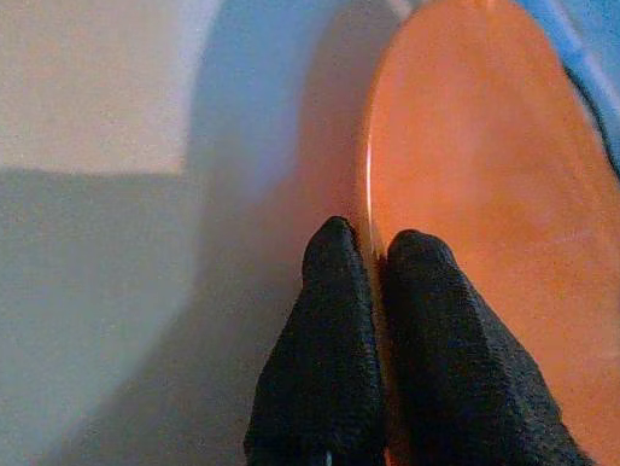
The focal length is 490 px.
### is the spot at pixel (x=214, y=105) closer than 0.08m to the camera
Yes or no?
no

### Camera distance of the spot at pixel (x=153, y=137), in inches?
Roughly 3.9in.

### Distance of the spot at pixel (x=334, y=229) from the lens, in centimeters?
8.6cm from the camera.

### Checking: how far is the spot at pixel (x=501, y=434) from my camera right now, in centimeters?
Maybe 5.4cm.

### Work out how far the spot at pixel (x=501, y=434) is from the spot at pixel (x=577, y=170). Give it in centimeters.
Close to 17.7cm.

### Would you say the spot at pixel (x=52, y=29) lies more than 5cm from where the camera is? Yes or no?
yes

